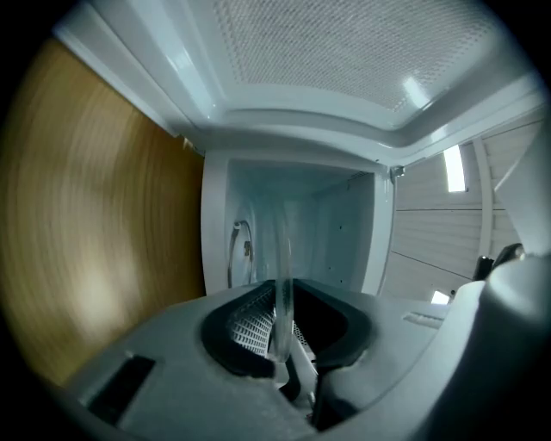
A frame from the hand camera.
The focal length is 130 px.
### Between pixel (233, 137) and pixel (380, 224), how much farther out is the latter? Give it in cm.
The depth of pixel (380, 224) minus the depth of pixel (233, 137) comes out to 3.2cm.

### Between pixel (257, 322) and pixel (178, 295), how much farther out is the latter? Give it in cm.
The depth of pixel (178, 295) minus the depth of pixel (257, 322) comes out to 4.3cm.

### Between pixel (362, 110) and pixel (376, 190), how much farther out is the latter? Give it in cm.
The depth of pixel (376, 190) minus the depth of pixel (362, 110) comes out to 6.8cm.

### Range to pixel (289, 121)? Give it in cm.
The estimated depth of pixel (289, 121) from the camera is 8.4cm.

### how far pixel (233, 137) from pixel (178, 295)
Give it in cm.
Measured in 3D, the distance from pixel (233, 137) to pixel (178, 295) is 17.8cm.

### Between pixel (376, 190) and pixel (362, 110), how far is it? Give it in cm.
The real-world distance between pixel (362, 110) and pixel (376, 190) is approximately 10.0cm.

### How far apart are pixel (289, 121) and pixel (257, 322) in real space, point to point? Give it in cm.
The actual distance between pixel (289, 121) and pixel (257, 322) is close to 14.5cm.

